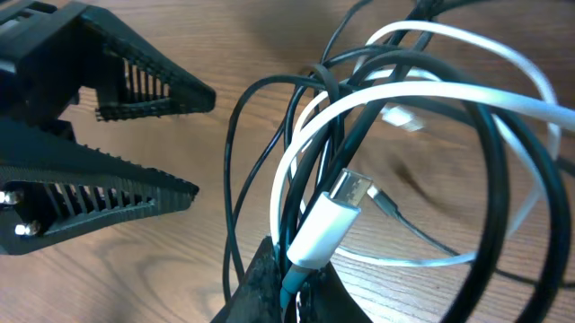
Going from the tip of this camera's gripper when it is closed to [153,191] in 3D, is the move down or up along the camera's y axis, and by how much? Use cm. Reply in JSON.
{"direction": "up", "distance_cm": 2.2}

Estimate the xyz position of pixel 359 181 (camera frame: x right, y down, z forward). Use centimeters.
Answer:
(1.9, 0.5, 7.3)

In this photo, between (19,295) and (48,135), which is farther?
(19,295)

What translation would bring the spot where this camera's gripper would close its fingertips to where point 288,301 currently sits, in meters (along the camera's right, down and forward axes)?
(0.001, -0.003, -0.030)

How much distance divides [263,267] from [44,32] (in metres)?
0.144

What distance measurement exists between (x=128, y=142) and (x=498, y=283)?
1.657ft

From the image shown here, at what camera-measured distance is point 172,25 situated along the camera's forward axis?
0.475 m

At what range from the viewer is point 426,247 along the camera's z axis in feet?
0.882

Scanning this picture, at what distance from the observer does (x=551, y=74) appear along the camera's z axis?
9.92 inches

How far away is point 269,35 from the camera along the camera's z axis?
388mm

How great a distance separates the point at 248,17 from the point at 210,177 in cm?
23.0

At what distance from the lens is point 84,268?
0.462 meters

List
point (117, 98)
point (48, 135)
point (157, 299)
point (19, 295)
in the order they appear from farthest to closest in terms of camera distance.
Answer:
point (19, 295) > point (157, 299) > point (117, 98) > point (48, 135)

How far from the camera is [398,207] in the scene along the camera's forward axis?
0.933 ft

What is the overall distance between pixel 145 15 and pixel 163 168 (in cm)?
28.9

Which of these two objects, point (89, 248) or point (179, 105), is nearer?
point (179, 105)

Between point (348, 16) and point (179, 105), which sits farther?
point (348, 16)

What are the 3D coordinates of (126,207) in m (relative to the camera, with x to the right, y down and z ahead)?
(-0.070, 0.021, 0.128)

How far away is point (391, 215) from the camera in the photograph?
285 mm

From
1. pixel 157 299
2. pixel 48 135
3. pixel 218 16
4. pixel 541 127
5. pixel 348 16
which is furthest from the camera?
pixel 218 16

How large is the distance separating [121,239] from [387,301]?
38.1 cm

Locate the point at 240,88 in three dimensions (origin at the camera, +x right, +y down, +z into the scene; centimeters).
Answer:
(-6.0, -9.7, 39.2)

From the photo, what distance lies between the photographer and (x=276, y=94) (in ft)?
1.203

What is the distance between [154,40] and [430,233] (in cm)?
49.7

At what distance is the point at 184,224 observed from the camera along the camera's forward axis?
1.285 ft

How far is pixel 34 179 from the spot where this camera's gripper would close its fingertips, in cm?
8.9

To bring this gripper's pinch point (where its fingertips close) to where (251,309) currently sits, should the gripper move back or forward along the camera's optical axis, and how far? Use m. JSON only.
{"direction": "back", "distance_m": 0.036}
